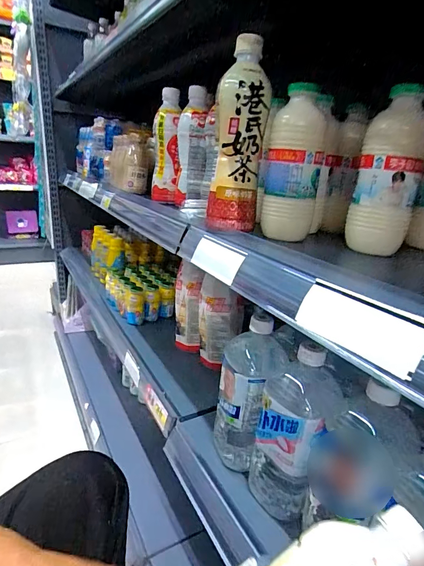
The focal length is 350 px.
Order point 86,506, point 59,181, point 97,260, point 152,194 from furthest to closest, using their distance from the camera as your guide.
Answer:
point 59,181 → point 97,260 → point 152,194 → point 86,506

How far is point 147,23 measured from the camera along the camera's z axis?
0.540 m

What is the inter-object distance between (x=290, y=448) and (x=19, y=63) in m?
1.465

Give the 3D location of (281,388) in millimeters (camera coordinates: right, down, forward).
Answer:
(86, 130, 429)

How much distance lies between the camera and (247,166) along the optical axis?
41.1 centimetres

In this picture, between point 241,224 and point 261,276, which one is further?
point 241,224

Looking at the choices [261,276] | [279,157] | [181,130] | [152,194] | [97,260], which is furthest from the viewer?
[97,260]

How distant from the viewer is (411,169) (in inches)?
13.88

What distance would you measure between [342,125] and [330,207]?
4.20 inches

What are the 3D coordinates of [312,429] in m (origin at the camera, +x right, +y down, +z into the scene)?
(0.109, 0.158, 0.379)

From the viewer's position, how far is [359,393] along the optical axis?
0.376 metres

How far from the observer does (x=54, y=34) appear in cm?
127.5

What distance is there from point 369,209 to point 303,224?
0.084 meters

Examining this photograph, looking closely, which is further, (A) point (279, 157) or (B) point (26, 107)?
(B) point (26, 107)

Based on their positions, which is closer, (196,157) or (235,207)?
(235,207)

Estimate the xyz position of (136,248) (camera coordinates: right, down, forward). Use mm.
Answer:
(-253, -116, 1172)

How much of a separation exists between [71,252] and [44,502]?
1175mm

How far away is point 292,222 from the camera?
424 millimetres

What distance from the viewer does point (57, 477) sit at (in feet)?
1.704

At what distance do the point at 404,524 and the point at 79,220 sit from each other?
1.475 m

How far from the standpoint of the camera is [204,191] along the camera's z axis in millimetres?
606

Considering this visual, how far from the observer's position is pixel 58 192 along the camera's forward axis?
1473 millimetres

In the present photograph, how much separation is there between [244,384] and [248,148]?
11.32 inches
